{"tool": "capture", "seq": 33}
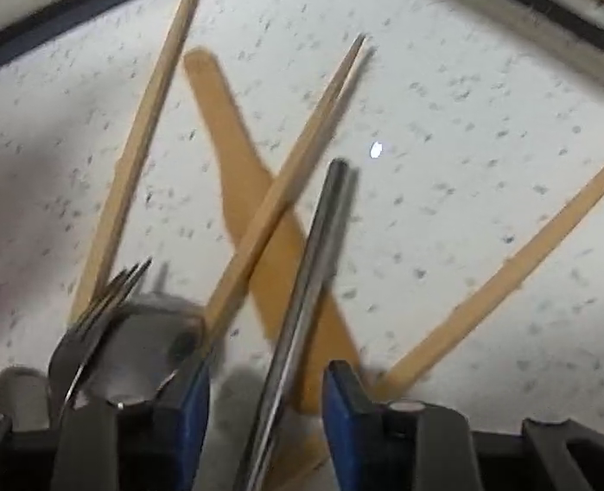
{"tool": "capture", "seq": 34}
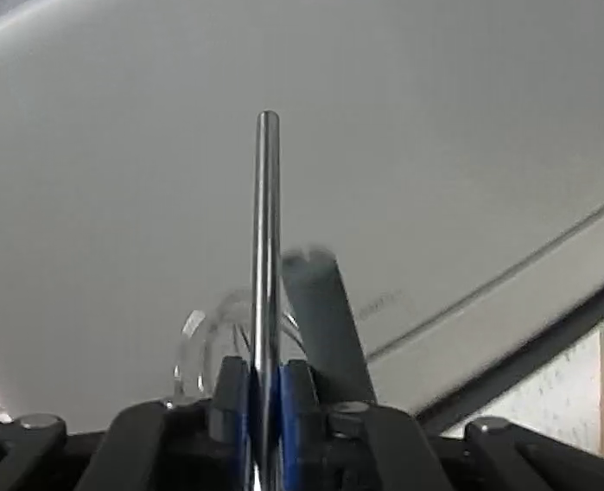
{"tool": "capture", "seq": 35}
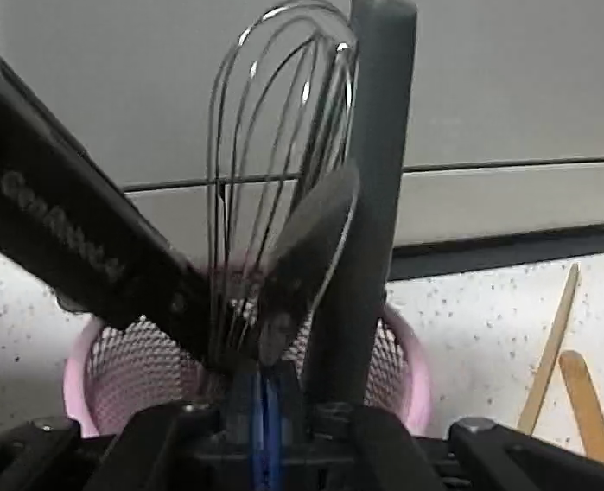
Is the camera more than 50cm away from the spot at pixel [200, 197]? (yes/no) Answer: No.
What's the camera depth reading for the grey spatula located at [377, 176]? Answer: 14.2cm.
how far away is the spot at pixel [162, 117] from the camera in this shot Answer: 26.1cm.
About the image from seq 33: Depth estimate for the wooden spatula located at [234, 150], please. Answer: 24.0cm.
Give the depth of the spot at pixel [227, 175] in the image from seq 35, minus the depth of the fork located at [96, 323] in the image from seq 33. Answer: 10.2cm.
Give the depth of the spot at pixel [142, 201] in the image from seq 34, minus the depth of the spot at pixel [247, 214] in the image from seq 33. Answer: 3.8cm.
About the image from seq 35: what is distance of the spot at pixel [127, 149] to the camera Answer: 26.6cm.
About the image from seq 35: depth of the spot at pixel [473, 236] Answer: 34.4cm.
